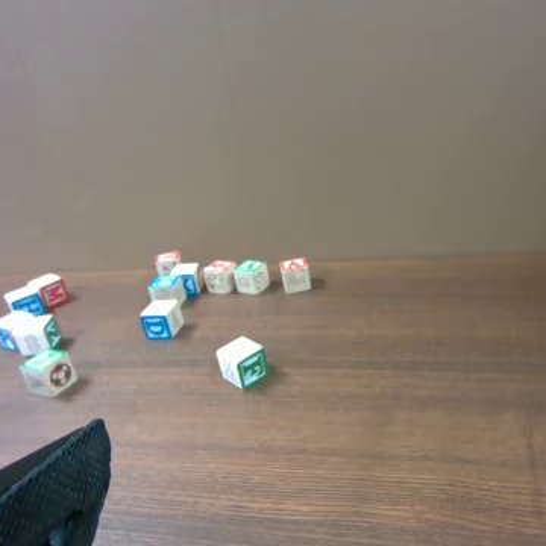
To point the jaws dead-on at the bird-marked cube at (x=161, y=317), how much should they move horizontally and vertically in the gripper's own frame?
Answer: left 7.6 inches, then down 7.1 inches
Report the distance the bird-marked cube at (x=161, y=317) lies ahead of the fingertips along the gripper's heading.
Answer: 14.3 inches
